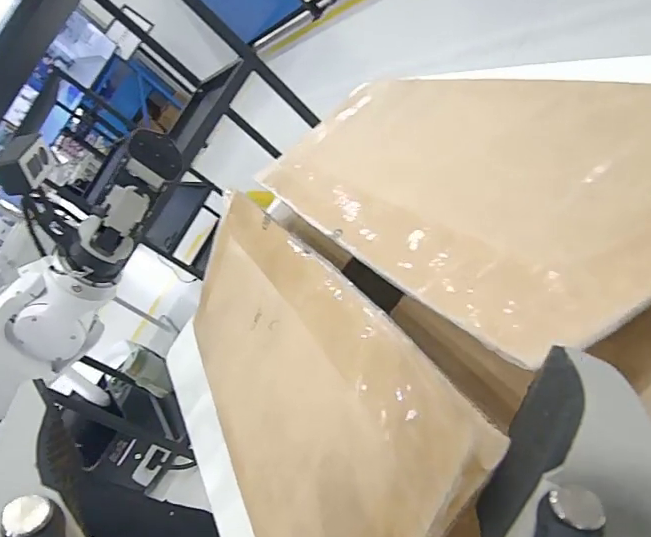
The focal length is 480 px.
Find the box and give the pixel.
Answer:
(533,225)

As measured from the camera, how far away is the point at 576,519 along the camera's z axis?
7.2cm

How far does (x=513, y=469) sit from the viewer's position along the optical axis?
94mm

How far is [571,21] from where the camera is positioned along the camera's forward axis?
1.60 meters

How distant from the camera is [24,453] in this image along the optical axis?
9.0cm

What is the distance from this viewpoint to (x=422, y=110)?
12.71 inches

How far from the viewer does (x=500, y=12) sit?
75.92 inches

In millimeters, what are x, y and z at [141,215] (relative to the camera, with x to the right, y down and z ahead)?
(-190, -48, 501)

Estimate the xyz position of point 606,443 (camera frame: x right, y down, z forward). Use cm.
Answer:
(4.8, 3.0, 8.0)

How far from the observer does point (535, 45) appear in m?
1.67

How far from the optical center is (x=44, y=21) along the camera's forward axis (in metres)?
0.93
